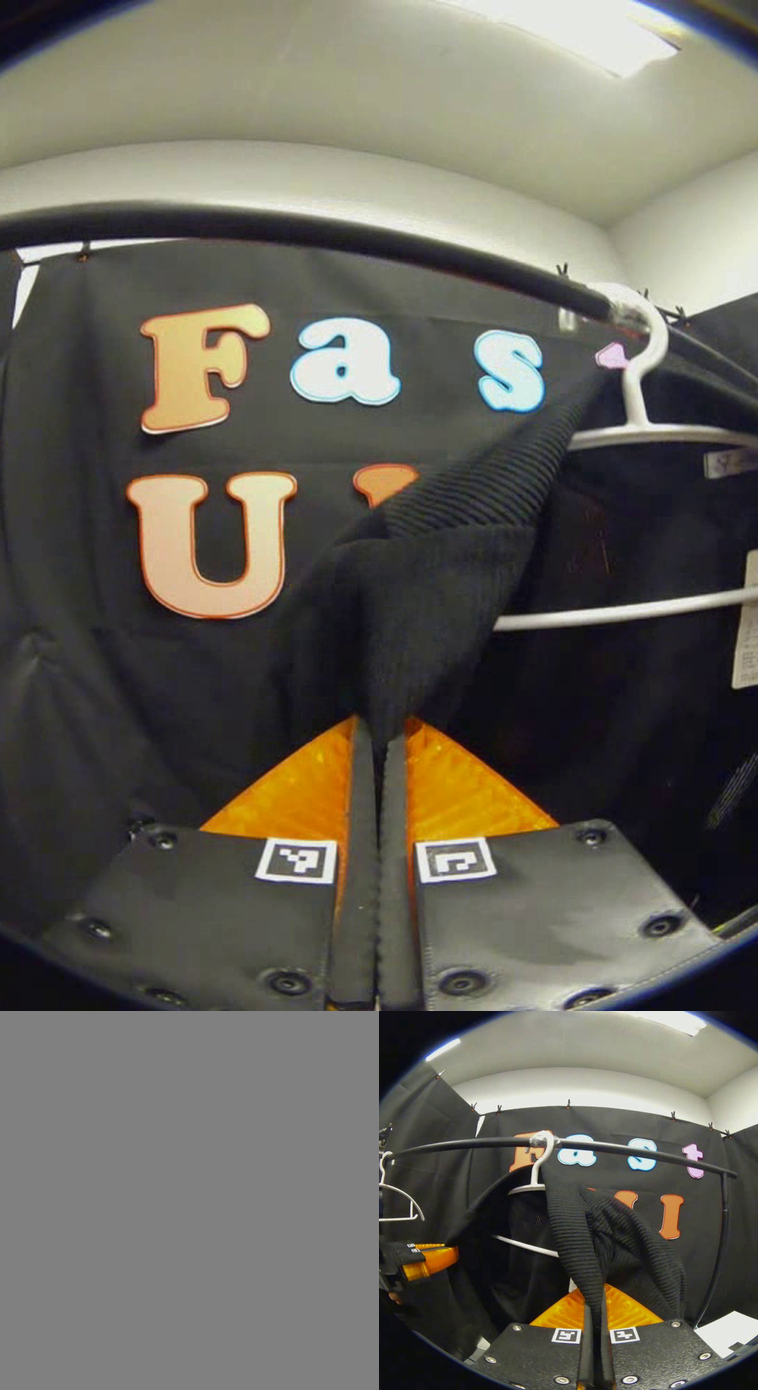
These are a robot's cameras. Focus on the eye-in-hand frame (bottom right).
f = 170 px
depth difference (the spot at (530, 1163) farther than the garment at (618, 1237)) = 92.5 cm
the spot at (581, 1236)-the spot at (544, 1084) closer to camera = the spot at (581, 1236)
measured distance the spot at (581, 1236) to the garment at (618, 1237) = 4.1 cm
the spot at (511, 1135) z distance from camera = 113.2 cm
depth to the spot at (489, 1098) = 174.2 cm
